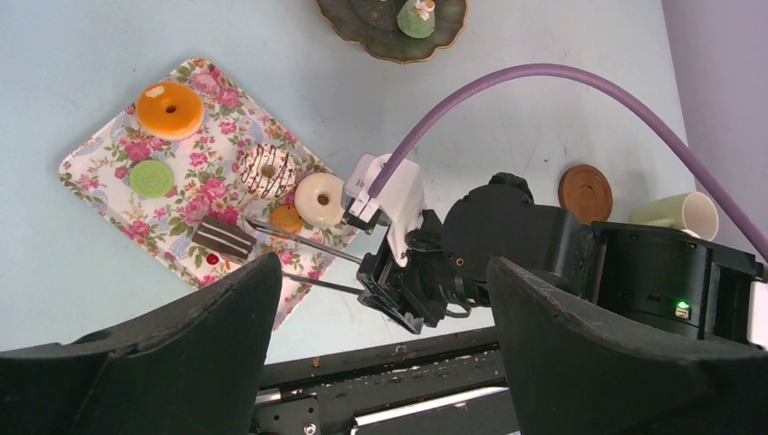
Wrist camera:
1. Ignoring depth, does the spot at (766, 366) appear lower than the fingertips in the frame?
Yes.
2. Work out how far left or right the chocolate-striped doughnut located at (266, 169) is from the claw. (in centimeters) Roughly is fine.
14 cm to the left to line up with the chocolate-striped doughnut located at (266, 169).
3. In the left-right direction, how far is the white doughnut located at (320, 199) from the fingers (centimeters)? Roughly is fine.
My estimate is 8 cm to the left.
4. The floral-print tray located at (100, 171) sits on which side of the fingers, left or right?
Pretty sure it's left.
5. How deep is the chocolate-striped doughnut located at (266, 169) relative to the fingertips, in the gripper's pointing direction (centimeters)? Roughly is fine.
Something like 26 cm.
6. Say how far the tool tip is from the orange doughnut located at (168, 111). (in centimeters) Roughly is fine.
41 cm.
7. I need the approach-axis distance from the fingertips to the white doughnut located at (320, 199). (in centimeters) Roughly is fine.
25 cm ahead.
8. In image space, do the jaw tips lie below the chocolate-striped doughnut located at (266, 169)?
Yes.
